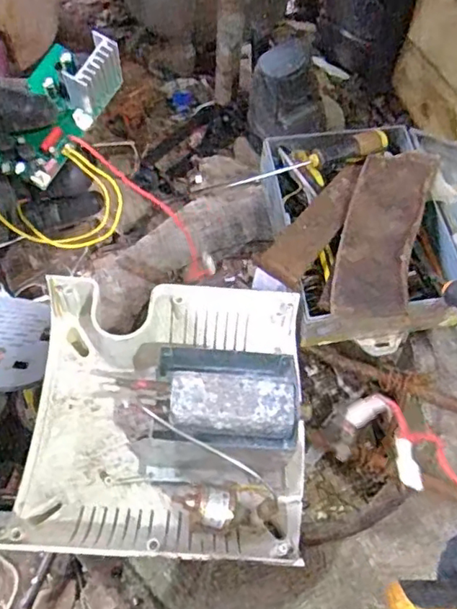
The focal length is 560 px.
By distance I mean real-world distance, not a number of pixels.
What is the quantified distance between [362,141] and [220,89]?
0.632 m

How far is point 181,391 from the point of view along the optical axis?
0.396 m

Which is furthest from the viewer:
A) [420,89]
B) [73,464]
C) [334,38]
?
[334,38]

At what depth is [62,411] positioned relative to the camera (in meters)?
0.479

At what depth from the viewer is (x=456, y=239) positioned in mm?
513

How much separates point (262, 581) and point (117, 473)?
139mm

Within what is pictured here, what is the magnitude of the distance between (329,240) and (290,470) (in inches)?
8.09

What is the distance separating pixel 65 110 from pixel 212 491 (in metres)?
0.271

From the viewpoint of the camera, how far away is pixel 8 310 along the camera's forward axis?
77.1 cm

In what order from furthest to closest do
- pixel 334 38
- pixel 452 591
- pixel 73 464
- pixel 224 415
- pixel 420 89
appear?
pixel 334 38, pixel 420 89, pixel 73 464, pixel 224 415, pixel 452 591

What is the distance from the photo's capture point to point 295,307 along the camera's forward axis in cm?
47.1

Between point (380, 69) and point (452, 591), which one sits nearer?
point (452, 591)

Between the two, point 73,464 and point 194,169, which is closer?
point 73,464

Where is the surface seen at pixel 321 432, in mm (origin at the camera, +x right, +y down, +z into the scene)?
(139, 191, 842)

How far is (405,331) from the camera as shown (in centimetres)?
51.9

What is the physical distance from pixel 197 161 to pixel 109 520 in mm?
809

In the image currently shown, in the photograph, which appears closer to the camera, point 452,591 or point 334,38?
point 452,591

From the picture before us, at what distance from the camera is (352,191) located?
0.537m

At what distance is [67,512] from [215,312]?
0.195m

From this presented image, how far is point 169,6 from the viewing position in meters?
1.253

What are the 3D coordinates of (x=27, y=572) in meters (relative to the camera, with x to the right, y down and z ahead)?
(-0.267, 0.357, 0.747)

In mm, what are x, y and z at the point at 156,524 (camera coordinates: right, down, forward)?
(-55, 167, 427)

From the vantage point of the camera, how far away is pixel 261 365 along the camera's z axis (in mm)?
423
